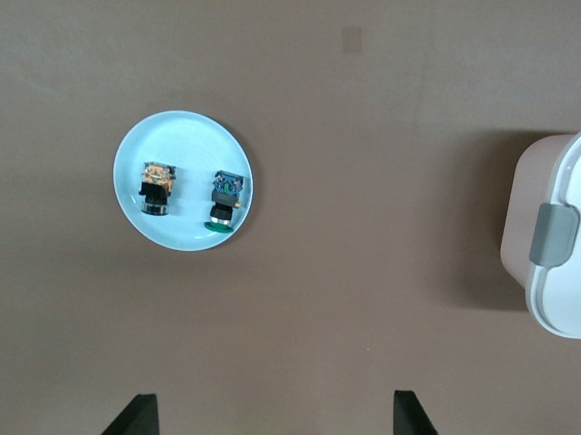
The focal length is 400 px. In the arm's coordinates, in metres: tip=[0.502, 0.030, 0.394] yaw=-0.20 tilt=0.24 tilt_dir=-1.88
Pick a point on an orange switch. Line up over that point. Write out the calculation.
Orange switch: at (154, 189)
Spot straight below the gripper: (303, 201)
Error right in the image ≈ -0.192 m
Error up in the image ≈ 0.024 m
Image right, in the arm's axes = (cos(yaw), sin(yaw)) = (cos(-0.20), sin(-0.20)) = (0.980, -0.199)
Image up, in the arm's axes = (-sin(yaw), cos(yaw)) = (0.199, 0.980)
Move = error right × image right + error up × image up = -0.192 × (0.980, -0.199) + 0.024 × (0.199, 0.980) = (-0.183, 0.062) m
Target = tip + move = (0.502, 0.030) + (-0.183, 0.062) = (0.319, 0.092) m
Length of the move = √((-0.183)² + 0.062²) = 0.193 m
Lined up before the move (within 0.02 m)? 0.193 ≥ 0.02, so no
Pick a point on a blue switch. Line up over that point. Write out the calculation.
Blue switch: at (225, 200)
Spot straight below the gripper: (303, 201)
Error right in the image ≈ -0.100 m
Error up in the image ≈ 0.009 m
Image right, in the arm's axes = (cos(yaw), sin(yaw)) = (cos(-0.20), sin(-0.20)) = (0.980, -0.199)
Image up, in the arm's axes = (-sin(yaw), cos(yaw)) = (0.199, 0.980)
Move = error right × image right + error up × image up = -0.100 × (0.980, -0.199) + 0.009 × (0.199, 0.980) = (-0.096, 0.029) m
Target = tip + move = (0.502, 0.030) + (-0.096, 0.029) = (0.406, 0.059) m
Length of the move = √((-0.096)² + 0.029²) = 0.100 m
Lined up before the move (within 0.02 m)? 0.100 ≥ 0.02, so no
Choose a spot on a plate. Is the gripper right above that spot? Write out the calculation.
Plate: at (182, 138)
Spot straight below the gripper: (303, 201)
Error right in the image ≈ -0.157 m
Error up in the image ≈ 0.086 m
Image right, in the arm's axes = (cos(yaw), sin(yaw)) = (cos(-0.20), sin(-0.20)) = (0.980, -0.199)
Image up, in the arm's axes = (-sin(yaw), cos(yaw)) = (0.199, 0.980)
Move = error right × image right + error up × image up = -0.157 × (0.980, -0.199) + 0.086 × (0.199, 0.980) = (-0.137, 0.116) m
Target = tip + move = (0.502, 0.030) + (-0.137, 0.116) = (0.365, 0.146) m
Length of the move = √((-0.137)² + 0.116²) = 0.180 m
Lined up (within 0.02 m)? 0.180 ≥ 0.02, so no
